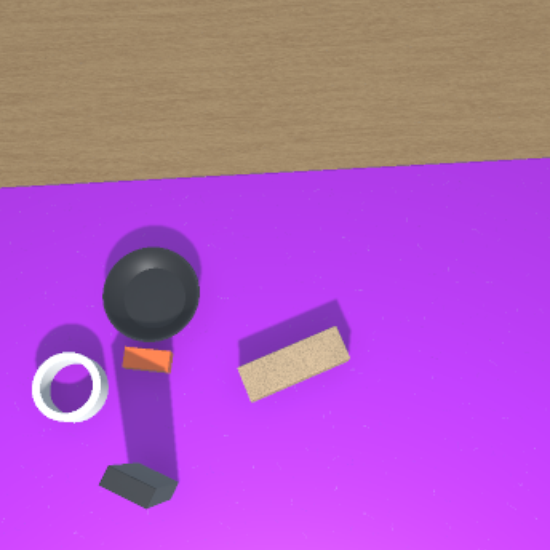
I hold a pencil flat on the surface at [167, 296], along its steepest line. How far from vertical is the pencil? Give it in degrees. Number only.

90

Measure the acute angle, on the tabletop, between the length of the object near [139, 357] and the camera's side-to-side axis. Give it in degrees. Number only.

6

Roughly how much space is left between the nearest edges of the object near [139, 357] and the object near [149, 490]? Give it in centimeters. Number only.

13.4

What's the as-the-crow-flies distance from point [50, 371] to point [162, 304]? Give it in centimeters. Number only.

18.9

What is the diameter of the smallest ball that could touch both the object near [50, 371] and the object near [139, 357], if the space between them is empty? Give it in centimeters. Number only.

3.1

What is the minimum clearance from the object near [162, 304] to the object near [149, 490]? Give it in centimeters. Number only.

17.3

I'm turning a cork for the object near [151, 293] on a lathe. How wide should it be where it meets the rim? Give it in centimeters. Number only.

14.1

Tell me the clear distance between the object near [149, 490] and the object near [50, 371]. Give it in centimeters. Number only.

9.7

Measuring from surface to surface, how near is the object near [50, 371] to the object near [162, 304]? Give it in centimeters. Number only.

5.7

